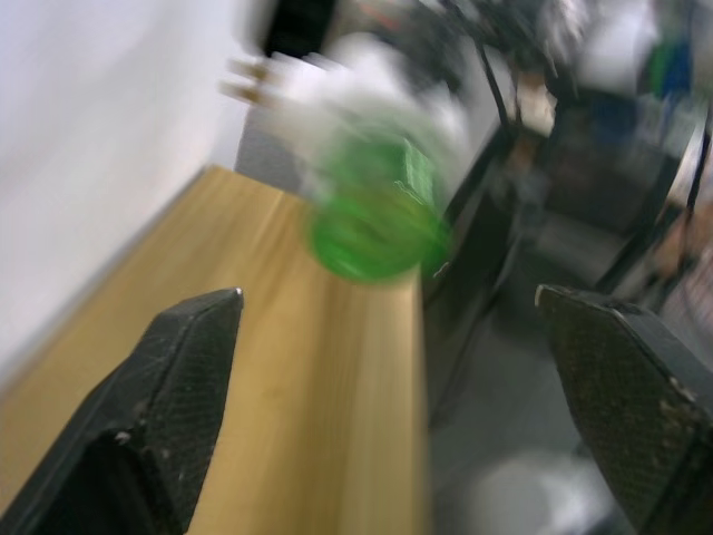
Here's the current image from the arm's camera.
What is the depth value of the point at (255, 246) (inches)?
18.4
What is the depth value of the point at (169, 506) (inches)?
2.5
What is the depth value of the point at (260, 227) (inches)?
19.5
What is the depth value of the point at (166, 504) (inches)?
2.5
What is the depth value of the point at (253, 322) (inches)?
15.3
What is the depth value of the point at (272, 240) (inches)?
19.0
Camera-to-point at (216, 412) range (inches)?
3.2
